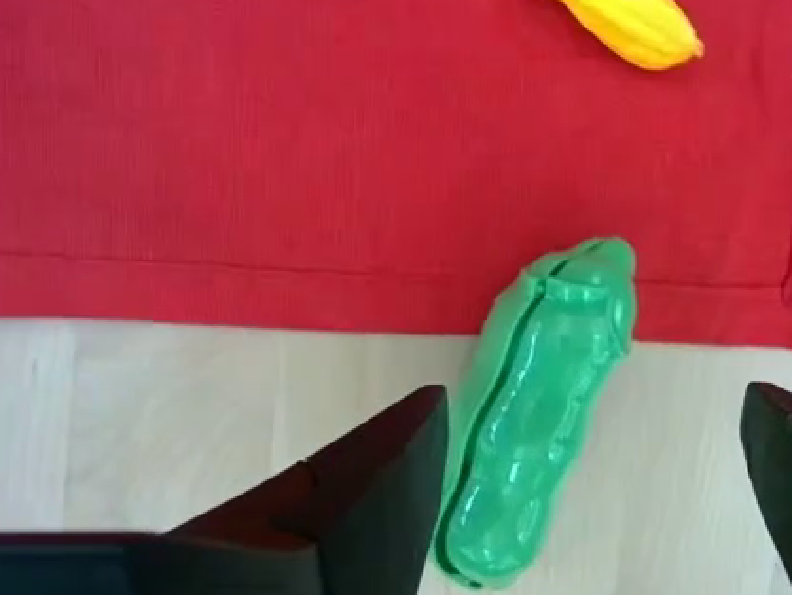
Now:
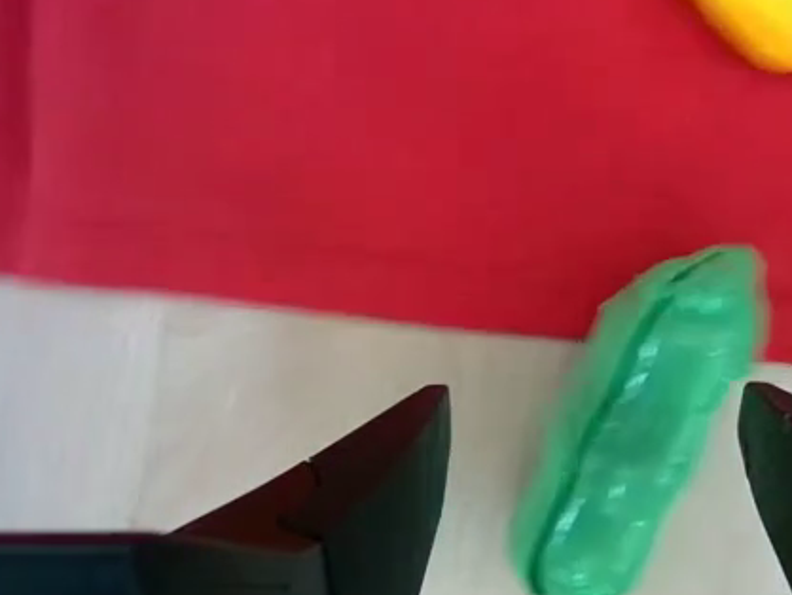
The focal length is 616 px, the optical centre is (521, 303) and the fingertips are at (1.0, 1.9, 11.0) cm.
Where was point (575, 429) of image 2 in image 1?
[469, 417]
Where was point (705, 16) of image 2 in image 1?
[575, 14]
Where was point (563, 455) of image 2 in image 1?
[462, 441]
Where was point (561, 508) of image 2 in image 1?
[461, 490]
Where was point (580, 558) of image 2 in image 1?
[485, 535]
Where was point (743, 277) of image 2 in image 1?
[619, 266]
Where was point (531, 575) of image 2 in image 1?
[440, 554]
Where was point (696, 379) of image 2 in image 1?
[577, 362]
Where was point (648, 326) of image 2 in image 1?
[526, 319]
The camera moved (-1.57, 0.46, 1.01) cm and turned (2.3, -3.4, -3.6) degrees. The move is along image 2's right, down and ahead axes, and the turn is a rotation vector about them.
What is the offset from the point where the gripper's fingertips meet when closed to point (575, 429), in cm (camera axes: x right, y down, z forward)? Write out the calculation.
Match in image 1: (469, 417)
Lens distortion: small
Corrected for the turn = (469, 417) rotated by (-2.3, 3.4, 3.6) degrees = (498, 440)
Disparity in x = 498 − 575 = -77 px
Pixels from centre = 498 − 521 = -23 px
Depth = (focal length × move right − pixels from centre × move ahead) ÷ disparity = (616 × (-1.57) − (-23) × 1.01) ÷ (-77) = (-967.12 − (-23.23)) ÷ (-77) = -943.89 ÷ (-77) = 12.3 cm
Right of the camera = (x − centre x) × depth ÷ focal length = (575 − 521) × 12.3 ÷ 616 = 1.1 cm
Down from the camera = (y − centre y) × depth ÷ focal length = (429 − 303) × 12.3 ÷ 616 = 2.5 cm
From the fingertips = (right, down, depth) − fingertips = (1.1, 2.5, 12.3) − (1.0, 1.9, 11.0) = (0.1, 0.6, 1.3) cm
Between the fingers? maybe
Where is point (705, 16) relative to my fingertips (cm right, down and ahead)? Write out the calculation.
Match in image 1: (575, 14)
Lens distortion: small
Corrected for the turn = (575, 14) rotated by (-2.3, 3.4, 3.6) degrees = (628, 47)
Disparity in x = 628 − 705 = -77 px
Pixels from centre = 628 − 521 = 107 px
Depth = (focal length × move right − pixels from centre × move ahead) ÷ disparity = (616 × (-1.57) − 107 × 1.01) ÷ (-77) = (-967.12 − 108.07) ÷ (-77) = -1075.19 ÷ (-77) = 14.0 cm
Right of the camera = (x − centre x) × depth ÷ focal length = (705 − 521) × 14.0 ÷ 616 = 4.2 cm
Down from the camera = (y − centre y) × depth ÷ focal length = (16 − 303) × 14.0 ÷ 616 = -6.5 cm
From the fingertips = (right, down, depth) − fingertips = (4.2, -6.5, 14.0) − (1.0, 1.9, 11.0) = (3.2, -8.4, 3.0) cm
Between the fingers? no
